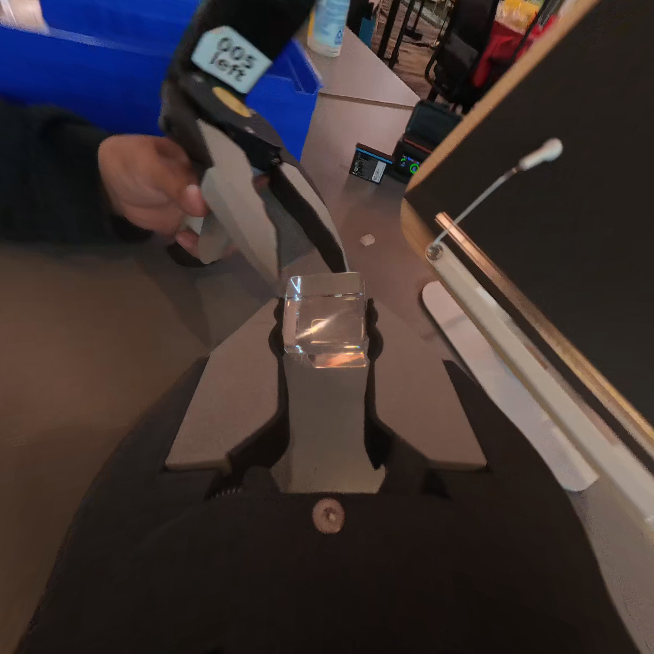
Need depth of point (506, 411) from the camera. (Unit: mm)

250

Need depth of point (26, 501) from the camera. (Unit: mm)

152

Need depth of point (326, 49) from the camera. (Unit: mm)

652

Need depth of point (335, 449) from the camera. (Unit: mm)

203

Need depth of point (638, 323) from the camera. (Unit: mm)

150

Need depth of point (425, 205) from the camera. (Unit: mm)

224

